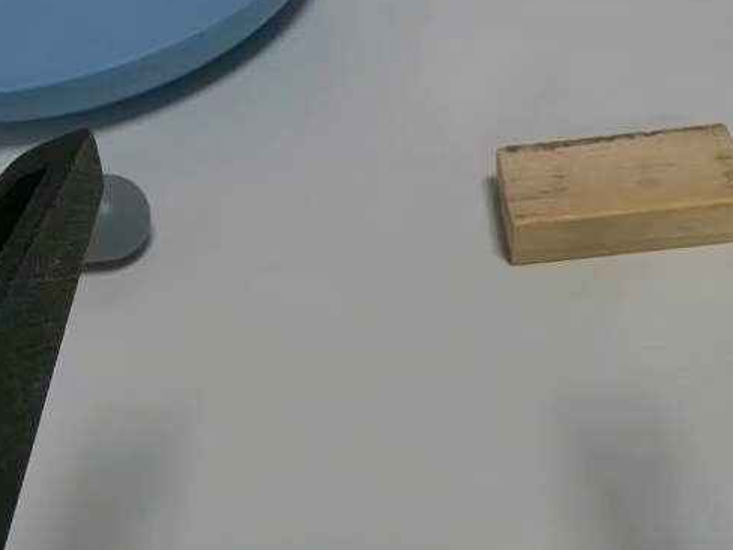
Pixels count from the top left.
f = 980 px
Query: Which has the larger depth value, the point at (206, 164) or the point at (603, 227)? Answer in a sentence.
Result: Given the point at (206, 164) and the point at (603, 227), the farther one from the lens is the point at (206, 164).
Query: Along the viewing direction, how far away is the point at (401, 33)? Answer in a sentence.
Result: The point at (401, 33) sits 323 mm from the camera.
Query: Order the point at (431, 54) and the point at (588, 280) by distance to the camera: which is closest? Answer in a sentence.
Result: Comparing the point at (431, 54) with the point at (588, 280), the nearer to the camera is the point at (588, 280).
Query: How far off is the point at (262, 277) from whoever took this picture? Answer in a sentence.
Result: In this image, the depth of the point at (262, 277) is roughly 255 mm.
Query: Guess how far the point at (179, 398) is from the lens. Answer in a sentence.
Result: The distance between the lens and the point at (179, 398) is 231 mm.
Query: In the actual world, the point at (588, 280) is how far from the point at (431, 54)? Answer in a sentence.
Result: In the real scene, the point at (588, 280) and the point at (431, 54) are separated by 108 mm, point to point.
